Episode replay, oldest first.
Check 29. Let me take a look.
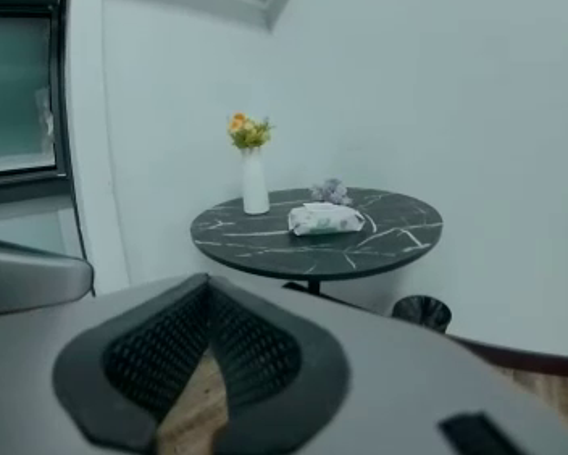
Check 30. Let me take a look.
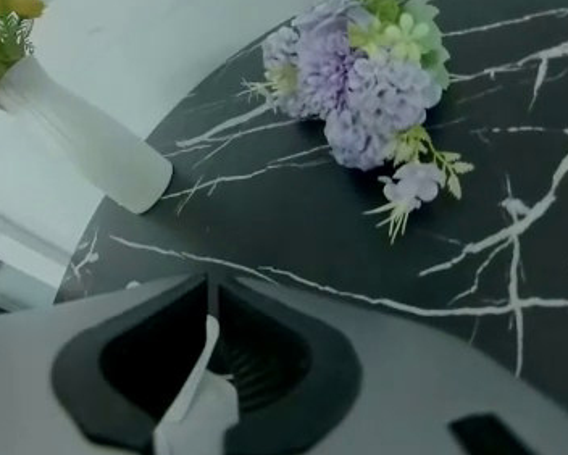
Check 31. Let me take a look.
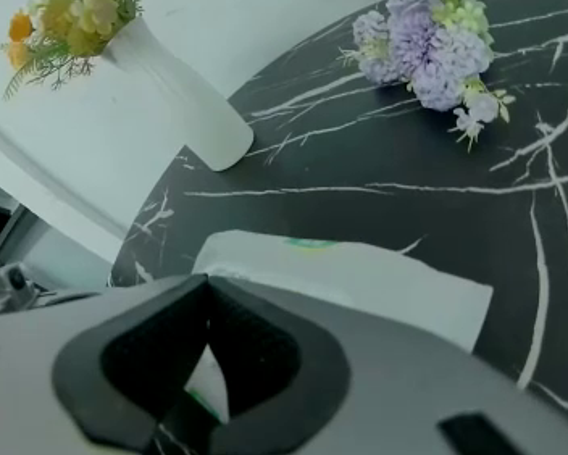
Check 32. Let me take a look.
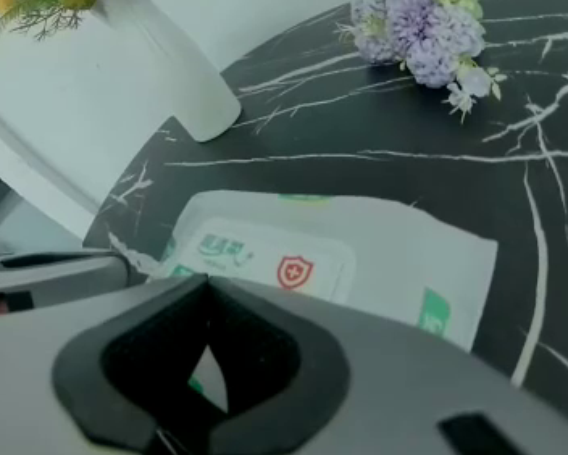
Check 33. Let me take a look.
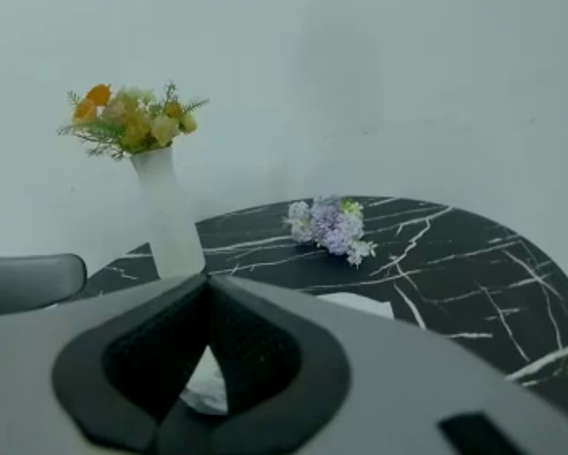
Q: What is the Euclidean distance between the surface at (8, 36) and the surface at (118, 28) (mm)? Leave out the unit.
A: 299
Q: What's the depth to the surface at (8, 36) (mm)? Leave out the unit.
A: 211
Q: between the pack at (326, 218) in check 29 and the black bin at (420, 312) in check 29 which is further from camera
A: black bin
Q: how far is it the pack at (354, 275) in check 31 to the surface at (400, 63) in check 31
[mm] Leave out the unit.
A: 195
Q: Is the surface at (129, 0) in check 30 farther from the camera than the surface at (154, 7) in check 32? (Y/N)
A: Y.
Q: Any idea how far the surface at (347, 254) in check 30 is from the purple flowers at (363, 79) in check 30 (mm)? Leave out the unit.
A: 95
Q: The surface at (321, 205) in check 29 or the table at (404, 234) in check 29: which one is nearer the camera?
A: table at (404, 234) in check 29
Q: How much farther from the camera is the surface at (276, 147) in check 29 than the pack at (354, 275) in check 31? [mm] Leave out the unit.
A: 1123
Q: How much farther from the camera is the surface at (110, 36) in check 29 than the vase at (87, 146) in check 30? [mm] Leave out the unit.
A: 321
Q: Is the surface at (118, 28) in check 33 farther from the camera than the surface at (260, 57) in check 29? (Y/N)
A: N.
